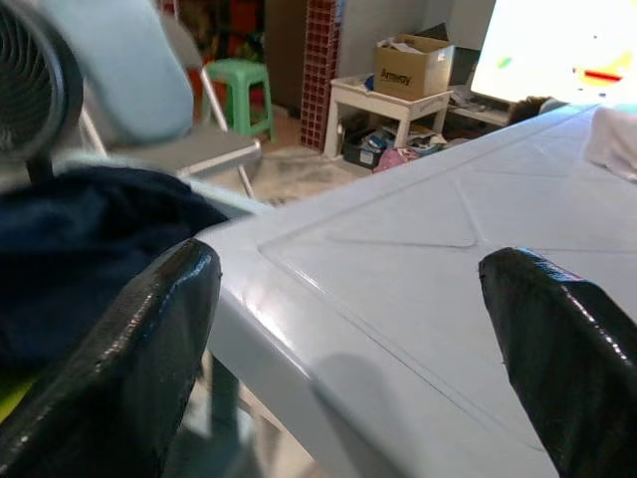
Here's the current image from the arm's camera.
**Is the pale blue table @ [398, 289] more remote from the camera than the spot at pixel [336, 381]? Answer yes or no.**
Yes

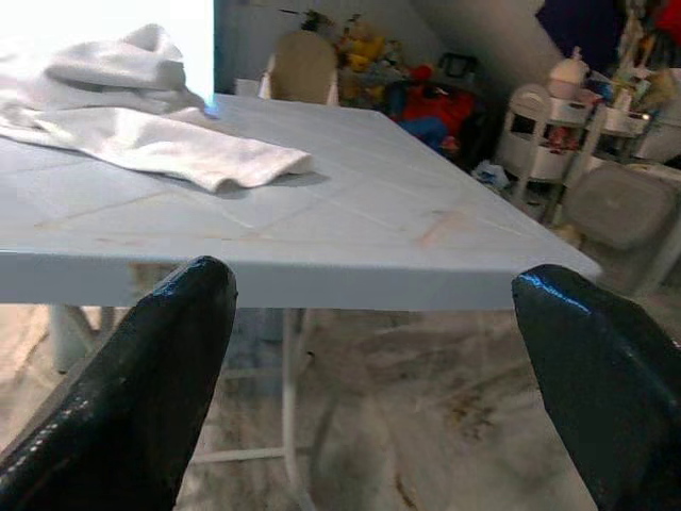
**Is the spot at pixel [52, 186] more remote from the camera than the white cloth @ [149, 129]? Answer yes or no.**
No

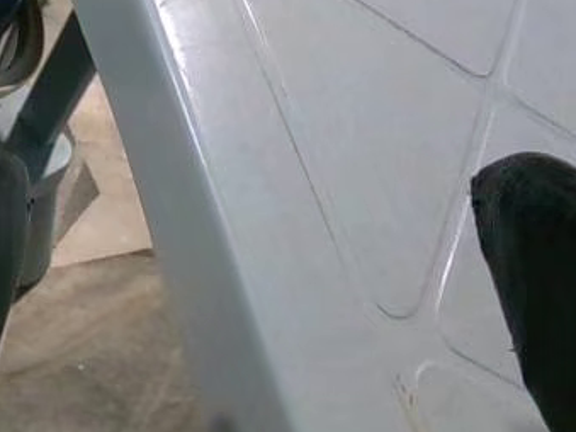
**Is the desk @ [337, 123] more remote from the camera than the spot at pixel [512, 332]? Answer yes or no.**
Yes

